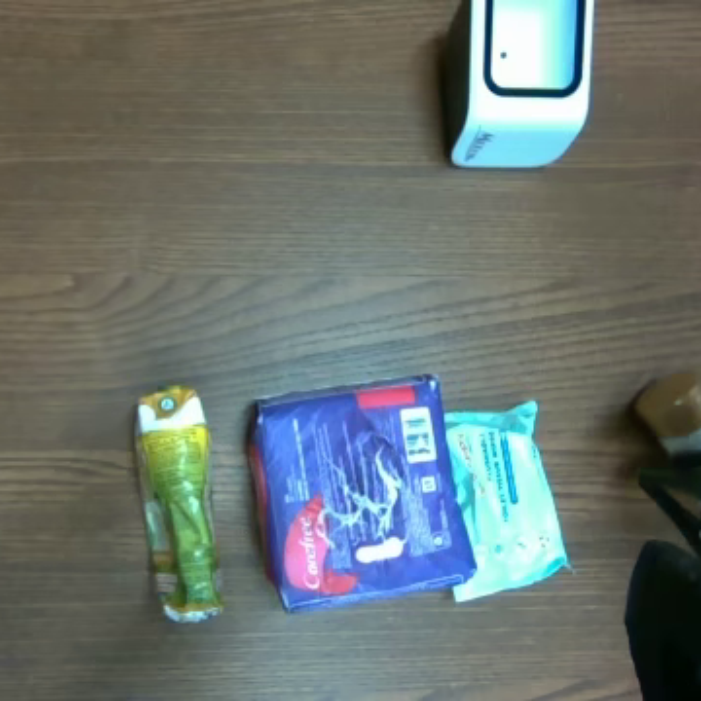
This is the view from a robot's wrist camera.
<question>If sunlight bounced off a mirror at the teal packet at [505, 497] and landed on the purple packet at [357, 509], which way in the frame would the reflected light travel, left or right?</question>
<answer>left</answer>
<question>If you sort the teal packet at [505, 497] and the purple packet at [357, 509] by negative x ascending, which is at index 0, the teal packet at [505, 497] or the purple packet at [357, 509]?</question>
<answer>the teal packet</answer>
